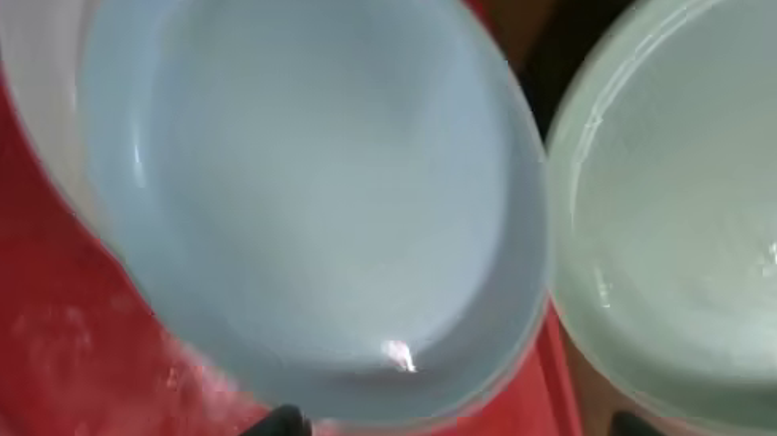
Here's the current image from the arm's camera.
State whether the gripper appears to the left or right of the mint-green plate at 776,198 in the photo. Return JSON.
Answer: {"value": "left"}
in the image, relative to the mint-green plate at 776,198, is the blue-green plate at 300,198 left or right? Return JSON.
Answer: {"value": "left"}
